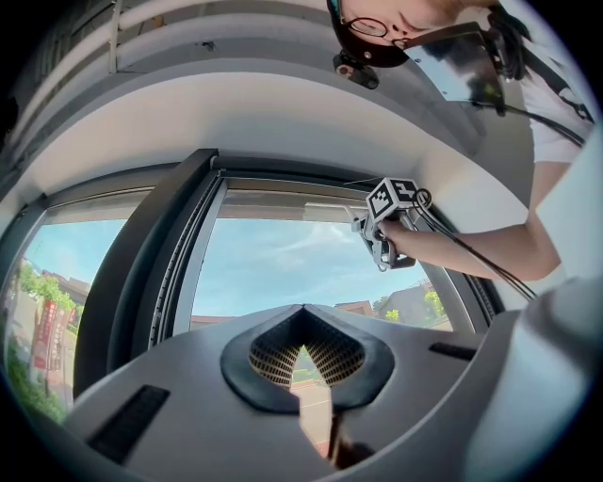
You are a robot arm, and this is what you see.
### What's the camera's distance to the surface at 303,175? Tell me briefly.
Looks like 0.414 metres.

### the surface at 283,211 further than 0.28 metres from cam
yes

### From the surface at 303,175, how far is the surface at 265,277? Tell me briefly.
Close to 0.319 metres.

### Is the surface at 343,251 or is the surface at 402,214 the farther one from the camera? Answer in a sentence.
The surface at 343,251 is further away.

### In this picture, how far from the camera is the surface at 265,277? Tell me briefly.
Around 0.379 metres.

